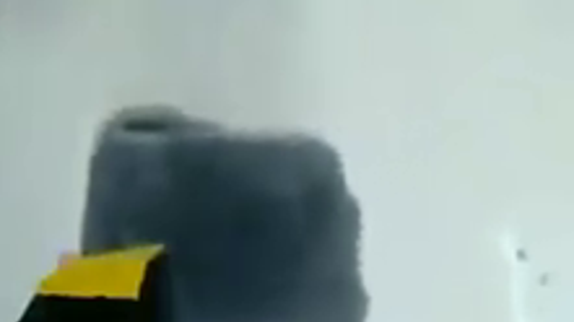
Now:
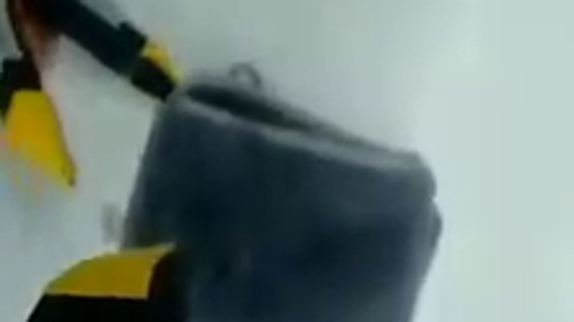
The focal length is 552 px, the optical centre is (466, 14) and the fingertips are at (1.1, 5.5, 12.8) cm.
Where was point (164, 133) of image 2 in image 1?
[105, 161]
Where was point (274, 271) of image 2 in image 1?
[232, 271]
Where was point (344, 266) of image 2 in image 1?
[296, 259]
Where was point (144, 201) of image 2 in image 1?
[97, 222]
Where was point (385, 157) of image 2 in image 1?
[311, 151]
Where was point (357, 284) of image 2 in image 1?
[311, 275]
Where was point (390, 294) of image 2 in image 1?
[343, 282]
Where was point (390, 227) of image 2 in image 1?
[326, 207]
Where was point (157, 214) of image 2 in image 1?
[114, 230]
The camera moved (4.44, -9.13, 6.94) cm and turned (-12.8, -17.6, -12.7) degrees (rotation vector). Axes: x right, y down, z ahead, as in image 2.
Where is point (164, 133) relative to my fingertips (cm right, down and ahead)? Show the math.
Same point in image 1: (105, 161)
Lens distortion: large, but it has little effect on this depth
Corrected for the turn = (105, 161) rotated by (12.8, 17.6, 12.7) degrees = (309, -29)
Disparity in y = -29 - 133 = -162 px
Pixels from centre = -29 - 14 = -43 px
Depth = (focal length * move down - pixels from centre * move ahead) / disparity = (552 * (-9.13) - (-43) * 6.94) / (-162) = (-5039.76 - (-298.42)) / (-162) = -4741.34 / (-162) = 29.3 cm
Right of the camera: about -18.2 cm
Down from the camera: about 7.2 cm
Offset = (right, down, depth) - fingertips = (-18.2, 7.2, 29.3) - (1.1, 5.5, 12.8) = (-19.3, 1.7, 16.5) cm
Would closing now pinch that exact spot? no
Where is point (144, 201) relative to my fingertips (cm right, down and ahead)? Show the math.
Same point in image 1: (97, 222)
Lens distortion: large, but it has little effect on this depth
Corrected for the turn = (97, 222) rotated by (12.8, 17.6, 12.7) degrees = (298, 18)
Disparity in y = 18 - 201 = -183 px
Pixels from centre = 18 - 14 = 4 px
Depth = (focal length * move down - pixels from centre * move ahead) / disparity = (552 * (-9.13) - 4 * 6.94) / (-183) = (-5039.76 - 27.76) / (-183) = -5067.52 / (-183) = 27.7 cm
Right of the camera: about -19.4 cm
Down from the camera: about 11.2 cm
Offset = (right, down, depth) - fingertips = (-19.4, 11.2, 27.7) - (1.1, 5.5, 12.8) = (-20.5, 5.7, 14.9) cm
Would closing now pinch that exact spot? no
